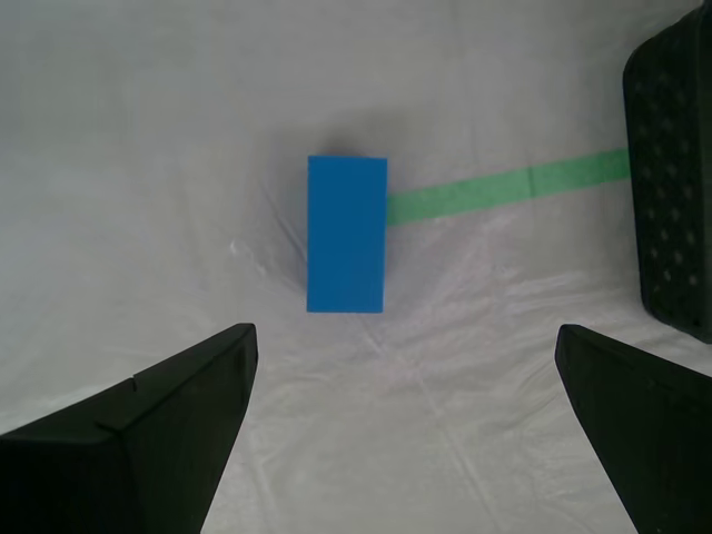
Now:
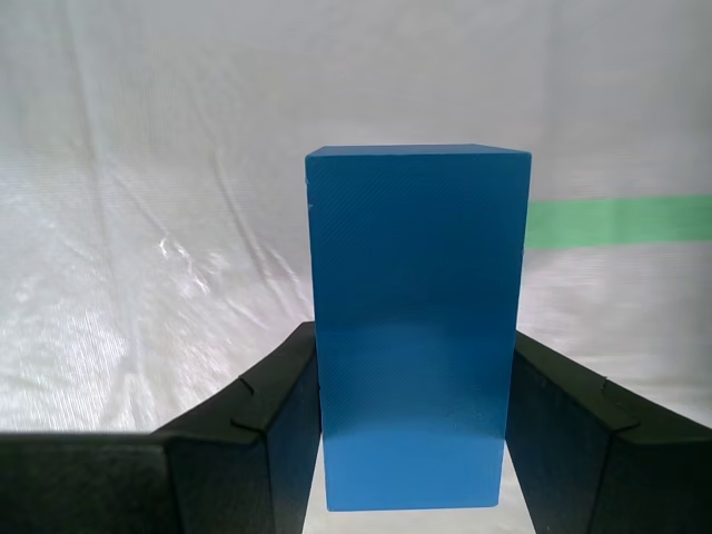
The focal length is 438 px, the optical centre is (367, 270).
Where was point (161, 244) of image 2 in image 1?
[232, 245]
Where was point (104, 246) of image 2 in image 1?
[194, 253]
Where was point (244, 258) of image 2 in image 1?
[287, 246]
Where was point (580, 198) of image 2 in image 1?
[497, 173]
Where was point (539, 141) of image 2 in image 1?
[463, 141]
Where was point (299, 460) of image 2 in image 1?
on the gripper
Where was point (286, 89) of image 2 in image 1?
[300, 134]
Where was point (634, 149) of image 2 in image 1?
[524, 136]
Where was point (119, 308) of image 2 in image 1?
[207, 294]
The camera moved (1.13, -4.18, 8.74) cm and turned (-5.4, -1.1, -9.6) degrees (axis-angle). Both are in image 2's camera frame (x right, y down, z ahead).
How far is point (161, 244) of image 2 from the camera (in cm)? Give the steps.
Same point in image 1: (232, 245)
Lens distortion: small
With the camera's turn undone = (232, 245) rotated by (5.4, 1.1, 9.6) degrees = (249, 182)
Parallax in x = 249 - 161 = 88 px
Pixels from centre = 249 - 367 = -118 px
Depth = (focal length * move right - pixels from centre * move ahead) / parallax = (438 * 1.13 - (-118) * 8.74) / 88 = (494.94 - (-1031.32)) / 88 = 1526.26 / 88 = 17.3 cm
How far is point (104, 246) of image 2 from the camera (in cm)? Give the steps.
Same point in image 1: (194, 253)
Lens distortion: small
With the camera's turn undone = (194, 253) rotated by (5.4, 1.1, 9.6) degrees = (210, 184)
Parallax in x = 210 - 104 = 106 px
Pixels from centre = 210 - 367 = -157 px
Depth = (focal length * move right - pixels from centre * move ahead) / parallax = (438 * 1.13 - (-157) * 8.74) / 106 = (494.94 - (-1372.18)) / 106 = 1867.12 / 106 = 17.6 cm
